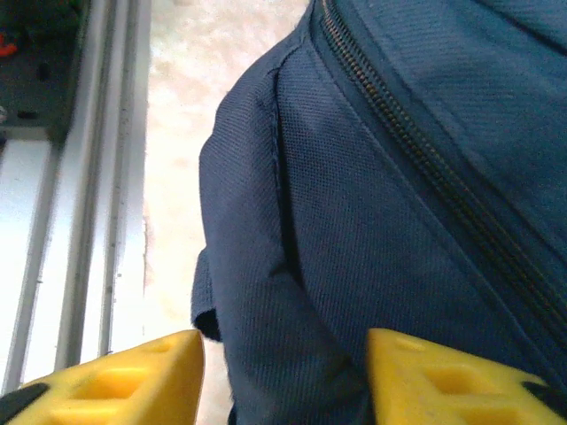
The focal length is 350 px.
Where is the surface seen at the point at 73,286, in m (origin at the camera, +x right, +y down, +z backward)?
(-0.101, 0.034, -0.166)

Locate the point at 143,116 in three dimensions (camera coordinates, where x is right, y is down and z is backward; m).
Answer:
(-0.089, -0.063, -0.220)

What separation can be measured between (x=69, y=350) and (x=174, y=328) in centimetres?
4.6

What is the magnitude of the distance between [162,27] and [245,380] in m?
0.268

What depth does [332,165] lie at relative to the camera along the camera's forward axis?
104mm

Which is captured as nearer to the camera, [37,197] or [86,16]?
[37,197]

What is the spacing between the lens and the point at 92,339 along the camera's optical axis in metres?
0.158

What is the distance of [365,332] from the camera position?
0.096 metres

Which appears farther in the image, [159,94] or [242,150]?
[159,94]

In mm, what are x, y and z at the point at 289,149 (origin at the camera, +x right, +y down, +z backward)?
(2, -20, -104)

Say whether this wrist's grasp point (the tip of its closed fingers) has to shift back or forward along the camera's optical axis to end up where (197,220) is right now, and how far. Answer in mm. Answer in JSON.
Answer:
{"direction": "forward", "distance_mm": 98}

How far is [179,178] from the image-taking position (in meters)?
0.202

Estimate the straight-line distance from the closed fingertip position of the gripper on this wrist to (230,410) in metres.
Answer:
0.080

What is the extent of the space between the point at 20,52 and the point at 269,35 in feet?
0.563

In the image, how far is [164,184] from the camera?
0.198 m

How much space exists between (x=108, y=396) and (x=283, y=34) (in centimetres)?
28.4

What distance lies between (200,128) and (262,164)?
14.0cm

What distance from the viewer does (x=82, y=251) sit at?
17.6 centimetres

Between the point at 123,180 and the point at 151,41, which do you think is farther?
the point at 151,41

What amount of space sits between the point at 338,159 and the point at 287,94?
0.026 meters

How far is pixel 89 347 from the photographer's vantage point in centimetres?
15.6

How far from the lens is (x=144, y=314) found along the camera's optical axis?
164 mm

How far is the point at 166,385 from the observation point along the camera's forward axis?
0.066m

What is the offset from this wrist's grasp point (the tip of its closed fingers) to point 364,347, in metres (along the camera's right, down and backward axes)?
(0.022, 0.001, -0.002)

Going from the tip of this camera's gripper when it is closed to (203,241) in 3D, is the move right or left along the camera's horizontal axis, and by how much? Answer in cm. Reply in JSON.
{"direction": "left", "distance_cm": 4.4}

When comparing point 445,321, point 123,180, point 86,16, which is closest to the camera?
point 445,321

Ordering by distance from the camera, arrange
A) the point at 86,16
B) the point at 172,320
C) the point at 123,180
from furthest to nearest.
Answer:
the point at 86,16
the point at 123,180
the point at 172,320
